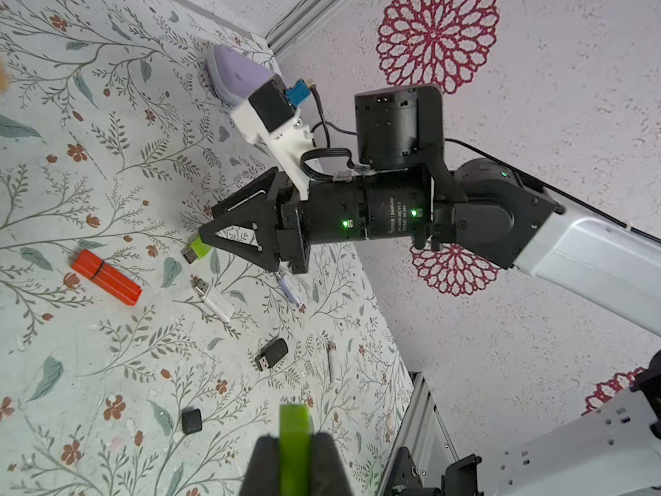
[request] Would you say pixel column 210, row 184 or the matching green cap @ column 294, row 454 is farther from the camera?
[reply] pixel column 210, row 184
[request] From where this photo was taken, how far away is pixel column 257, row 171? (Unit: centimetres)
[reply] 50 cm
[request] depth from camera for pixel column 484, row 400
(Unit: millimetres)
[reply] 785 mm
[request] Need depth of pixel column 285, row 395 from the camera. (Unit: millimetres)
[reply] 412 mm
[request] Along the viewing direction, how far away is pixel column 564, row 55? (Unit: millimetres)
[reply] 617 mm
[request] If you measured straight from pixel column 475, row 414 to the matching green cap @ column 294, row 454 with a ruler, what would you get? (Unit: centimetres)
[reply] 83 cm
